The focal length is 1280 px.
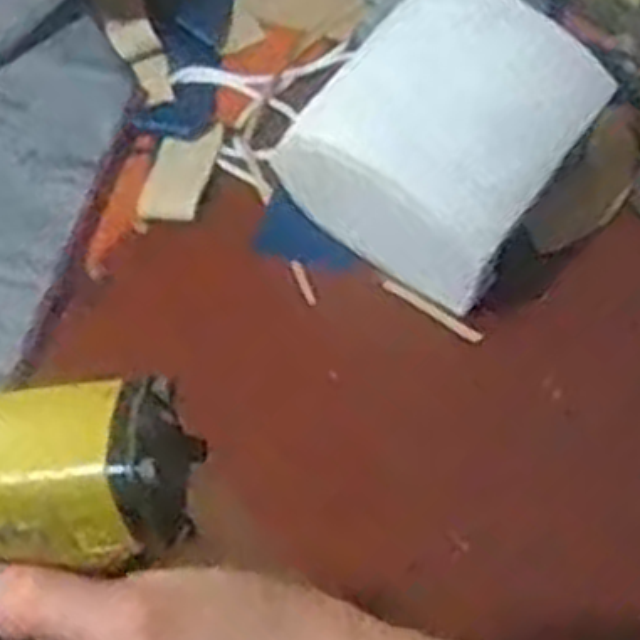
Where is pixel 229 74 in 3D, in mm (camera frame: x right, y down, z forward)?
(-76, -204, 1067)

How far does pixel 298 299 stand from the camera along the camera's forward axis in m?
0.95

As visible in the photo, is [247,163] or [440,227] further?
[247,163]

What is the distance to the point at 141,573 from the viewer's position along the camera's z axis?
1.327 feet

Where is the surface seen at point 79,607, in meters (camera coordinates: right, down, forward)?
(-0.075, 0.090, 0.400)

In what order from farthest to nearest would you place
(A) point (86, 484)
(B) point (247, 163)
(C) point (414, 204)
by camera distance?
(B) point (247, 163) > (C) point (414, 204) > (A) point (86, 484)

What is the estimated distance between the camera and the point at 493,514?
0.92 meters

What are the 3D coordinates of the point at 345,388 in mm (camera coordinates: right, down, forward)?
(18, 50, 937)

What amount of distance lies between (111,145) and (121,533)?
668 mm

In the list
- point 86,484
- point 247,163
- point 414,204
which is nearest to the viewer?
point 86,484

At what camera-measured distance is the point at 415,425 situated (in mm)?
929

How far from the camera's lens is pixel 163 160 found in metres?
1.02

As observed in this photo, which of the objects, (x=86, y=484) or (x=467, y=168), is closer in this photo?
(x=86, y=484)

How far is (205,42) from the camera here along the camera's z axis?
1.09 m

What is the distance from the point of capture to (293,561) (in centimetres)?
91.9

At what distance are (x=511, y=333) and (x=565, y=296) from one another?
51 mm

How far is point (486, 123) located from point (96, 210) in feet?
1.00

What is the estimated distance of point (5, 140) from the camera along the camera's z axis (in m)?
1.02

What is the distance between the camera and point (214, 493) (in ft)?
3.03

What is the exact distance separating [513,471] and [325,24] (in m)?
0.41

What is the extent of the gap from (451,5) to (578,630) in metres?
0.45

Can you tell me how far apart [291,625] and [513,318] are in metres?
0.56
